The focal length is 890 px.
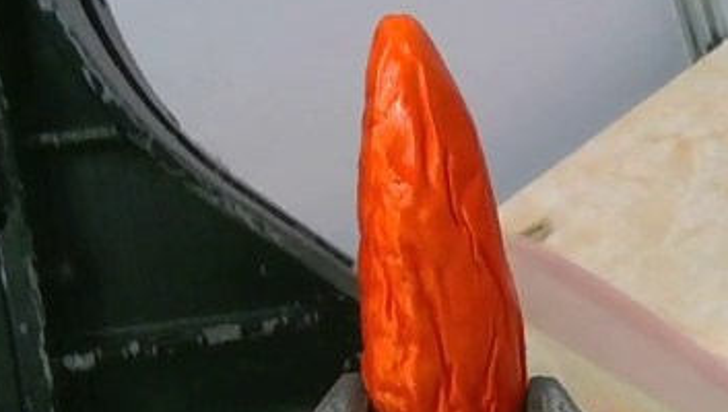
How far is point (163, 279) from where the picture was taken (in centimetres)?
16.8

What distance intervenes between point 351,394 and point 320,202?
62.0cm

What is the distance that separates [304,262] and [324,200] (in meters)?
0.576

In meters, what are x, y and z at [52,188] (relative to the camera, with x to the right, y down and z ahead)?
(-0.053, -0.003, 0.163)

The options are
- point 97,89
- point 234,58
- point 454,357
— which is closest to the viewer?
point 454,357

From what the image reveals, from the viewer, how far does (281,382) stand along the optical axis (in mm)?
174

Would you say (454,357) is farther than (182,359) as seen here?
No

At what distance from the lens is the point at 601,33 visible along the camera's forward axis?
2.694 feet

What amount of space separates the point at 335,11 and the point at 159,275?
57.0 cm

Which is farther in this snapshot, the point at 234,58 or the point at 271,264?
the point at 234,58

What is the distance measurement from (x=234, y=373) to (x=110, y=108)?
0.174 feet

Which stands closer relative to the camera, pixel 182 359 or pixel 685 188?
pixel 182 359

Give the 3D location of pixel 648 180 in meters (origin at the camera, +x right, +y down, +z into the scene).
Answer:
(0.221, -0.020, 0.675)

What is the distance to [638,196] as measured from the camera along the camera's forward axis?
26.16 inches

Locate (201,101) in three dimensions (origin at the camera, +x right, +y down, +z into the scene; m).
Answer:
(-0.118, -0.076, 0.689)

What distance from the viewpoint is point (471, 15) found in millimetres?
763

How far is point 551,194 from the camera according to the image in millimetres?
726

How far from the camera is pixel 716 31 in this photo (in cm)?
84.2

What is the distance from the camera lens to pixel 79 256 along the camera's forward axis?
0.541 ft

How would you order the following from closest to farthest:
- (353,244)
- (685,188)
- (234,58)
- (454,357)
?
(454,357), (685,188), (234,58), (353,244)

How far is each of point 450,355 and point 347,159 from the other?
629 millimetres

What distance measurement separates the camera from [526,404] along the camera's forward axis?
128mm

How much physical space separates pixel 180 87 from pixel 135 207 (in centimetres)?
52.9
